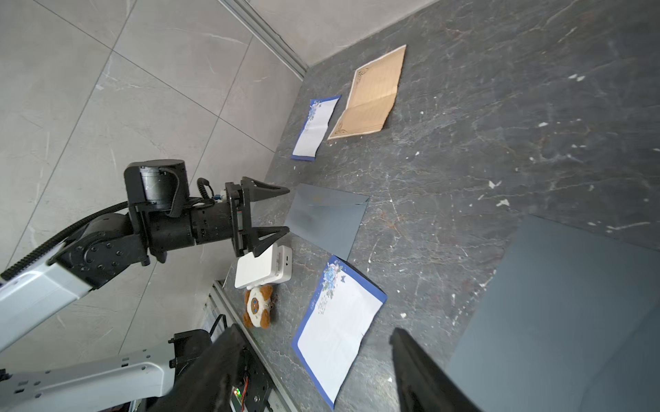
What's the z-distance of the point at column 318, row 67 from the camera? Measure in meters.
0.697 meters
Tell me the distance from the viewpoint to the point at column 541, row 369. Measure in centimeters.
19.8 centimeters
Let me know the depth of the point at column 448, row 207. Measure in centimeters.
29.5 centimeters
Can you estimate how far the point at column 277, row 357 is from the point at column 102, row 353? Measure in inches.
20.4 inches
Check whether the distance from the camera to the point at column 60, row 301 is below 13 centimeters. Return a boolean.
false
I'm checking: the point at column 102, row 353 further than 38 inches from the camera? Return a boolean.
false
